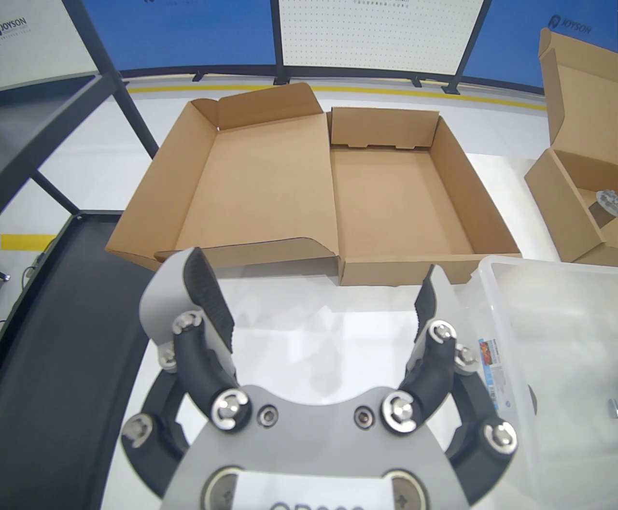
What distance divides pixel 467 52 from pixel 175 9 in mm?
1815

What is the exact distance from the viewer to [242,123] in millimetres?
401

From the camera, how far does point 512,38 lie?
1.210 meters

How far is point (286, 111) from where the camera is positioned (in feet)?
1.281

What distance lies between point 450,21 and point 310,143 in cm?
173.6

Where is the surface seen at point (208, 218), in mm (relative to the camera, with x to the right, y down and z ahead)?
(-135, -53, 317)

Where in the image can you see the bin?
[501, 290]

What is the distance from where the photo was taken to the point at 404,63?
1.477m

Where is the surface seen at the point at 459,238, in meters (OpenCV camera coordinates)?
(0.231, -0.027, 0.341)

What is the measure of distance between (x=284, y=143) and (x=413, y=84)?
173.7 centimetres

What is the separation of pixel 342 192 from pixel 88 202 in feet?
3.927

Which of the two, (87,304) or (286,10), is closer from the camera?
(87,304)

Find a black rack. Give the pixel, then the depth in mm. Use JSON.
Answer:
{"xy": [71, 300], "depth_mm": 304}

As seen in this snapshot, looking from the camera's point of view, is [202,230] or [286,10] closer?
[202,230]

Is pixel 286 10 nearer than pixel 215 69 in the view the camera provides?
Yes

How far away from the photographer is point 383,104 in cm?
140.8

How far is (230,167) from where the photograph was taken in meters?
0.365

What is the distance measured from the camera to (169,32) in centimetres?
134.0

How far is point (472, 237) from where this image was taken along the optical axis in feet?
1.066
